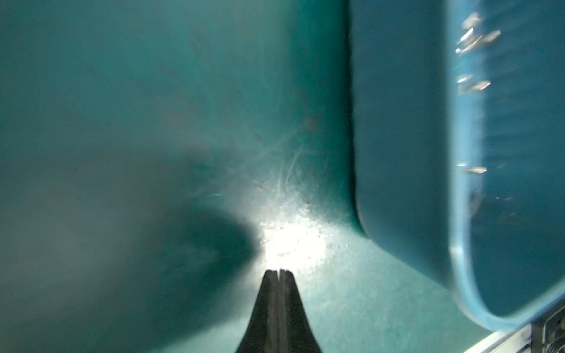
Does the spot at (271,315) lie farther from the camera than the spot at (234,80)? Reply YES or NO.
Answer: NO
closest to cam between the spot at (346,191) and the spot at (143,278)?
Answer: the spot at (143,278)
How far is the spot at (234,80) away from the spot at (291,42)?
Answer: 41 mm
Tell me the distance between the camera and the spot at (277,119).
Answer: 110 mm
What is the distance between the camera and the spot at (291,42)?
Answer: 112 mm
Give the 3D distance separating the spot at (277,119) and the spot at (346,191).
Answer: 62 mm
